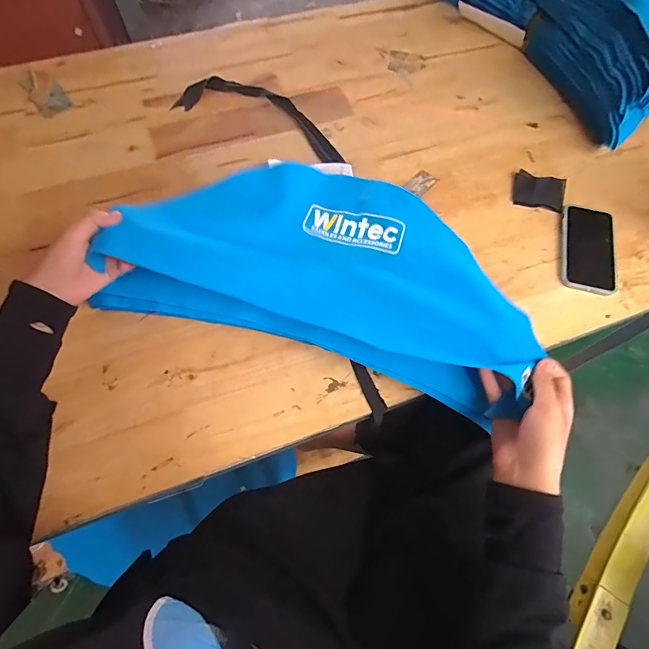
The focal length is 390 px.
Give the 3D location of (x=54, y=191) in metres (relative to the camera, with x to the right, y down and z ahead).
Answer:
(-0.401, -0.197, 0.585)

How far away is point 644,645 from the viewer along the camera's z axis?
121.4 cm

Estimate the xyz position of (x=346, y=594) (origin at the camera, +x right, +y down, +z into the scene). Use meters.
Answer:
(0.024, 0.288, 0.420)

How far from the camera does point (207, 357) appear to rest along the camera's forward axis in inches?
19.57

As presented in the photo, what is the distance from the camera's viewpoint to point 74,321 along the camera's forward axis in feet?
1.65

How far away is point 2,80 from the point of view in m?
0.68

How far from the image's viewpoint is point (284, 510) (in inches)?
20.08

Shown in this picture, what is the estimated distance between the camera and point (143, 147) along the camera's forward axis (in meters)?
0.63

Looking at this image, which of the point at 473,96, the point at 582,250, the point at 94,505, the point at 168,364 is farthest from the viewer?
the point at 473,96

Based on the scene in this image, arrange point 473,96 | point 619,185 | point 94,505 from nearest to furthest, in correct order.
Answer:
point 94,505
point 619,185
point 473,96

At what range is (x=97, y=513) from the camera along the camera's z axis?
42.3 cm

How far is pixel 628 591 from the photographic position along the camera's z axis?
19.84 inches

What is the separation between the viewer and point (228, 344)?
507 millimetres

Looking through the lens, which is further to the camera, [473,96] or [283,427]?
[473,96]

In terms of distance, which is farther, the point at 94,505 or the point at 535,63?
the point at 535,63

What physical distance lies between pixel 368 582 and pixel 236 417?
0.23m

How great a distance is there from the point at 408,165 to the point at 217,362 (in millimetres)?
432

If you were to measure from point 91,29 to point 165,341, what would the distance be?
59.60 inches

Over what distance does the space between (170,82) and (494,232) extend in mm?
606

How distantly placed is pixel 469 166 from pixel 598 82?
0.813 feet

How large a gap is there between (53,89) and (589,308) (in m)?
0.93

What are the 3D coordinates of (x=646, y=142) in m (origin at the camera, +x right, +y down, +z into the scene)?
(0.551, -0.311, 0.673)
